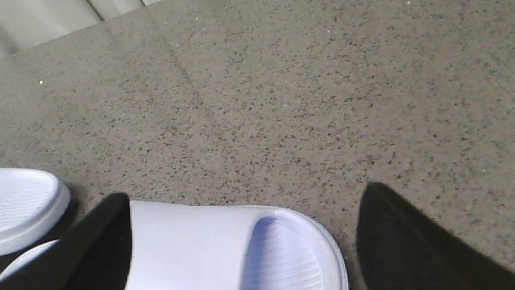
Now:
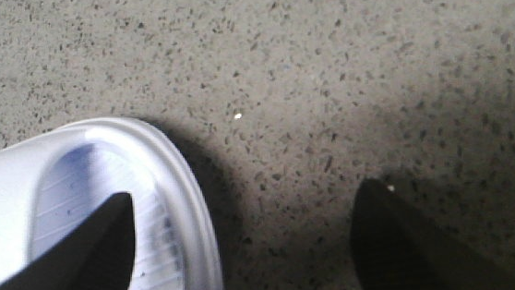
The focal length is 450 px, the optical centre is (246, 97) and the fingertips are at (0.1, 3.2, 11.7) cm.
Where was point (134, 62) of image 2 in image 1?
[299, 184]
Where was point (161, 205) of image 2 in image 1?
[315, 260]
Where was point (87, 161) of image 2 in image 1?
[267, 228]
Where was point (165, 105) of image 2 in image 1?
[315, 214]
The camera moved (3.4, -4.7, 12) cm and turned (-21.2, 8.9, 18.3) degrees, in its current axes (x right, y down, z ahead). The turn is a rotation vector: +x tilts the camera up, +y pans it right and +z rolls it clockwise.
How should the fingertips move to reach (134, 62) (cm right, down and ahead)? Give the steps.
In image 1: (299, 184)
Lens distortion: small
Without the rotation = (299, 184) rotated by (21.2, -8.9, -18.3) degrees = (227, 8)
Shift in x = 227 - 134 = 93 px
Pixels from centre = 227 - 246 = -19 px
Depth = (focal length × move right - pixels from centre × move ahead) / shift = (450 × 3.4 - (-19) × 12) / 93 = (1530 - (-228)) / 93 = 1758 / 93 = 18.9 cm
Right of the camera = (x - centre x) × depth / focal length = (134 - 246) × 18.9 / 450 = -4.7 cm
Down from the camera = (y - centre y) × depth / focal length = (62 - 97) × 18.9 / 450 = -1.5 cm
Offset = (right, down, depth) - fingertips = (-4.7, -1.5, 18.9) - (0.1, 3.2, 11.7) = (-4.8, -4.7, 7.2) cm
Between the fingers? no
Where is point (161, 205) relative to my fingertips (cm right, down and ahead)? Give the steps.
In image 1: (315, 260)
Lens distortion: small
Without the rotation = (315, 260) rotated by (21.2, -8.9, -18.3) degrees = (262, 71)
Shift in y = 71 - 205 = -134 px
Pixels from centre = 71 - 97 = -26 px
Depth = (focal length × move down - pixels from centre × move ahead) / shift = (450 × (-4.7) - (-26) × 12) / (-134) = (-2115 - (-312)) / (-134) = -1803 / (-134) = 13.5 cm
Right of the camera = (x - centre x) × depth / focal length = (161 - 246) × 13.5 / 450 = -2.5 cm
Down from the camera = (y - centre y) × depth / focal length = (205 - 97) × 13.5 / 450 = 3.2 cm
Offset = (right, down, depth) - fingertips = (-2.5, 3.2, 13.5) - (0.1, 3.2, 11.7) = (-2.6, 0.0, 1.8) cm
Between the fingers? no
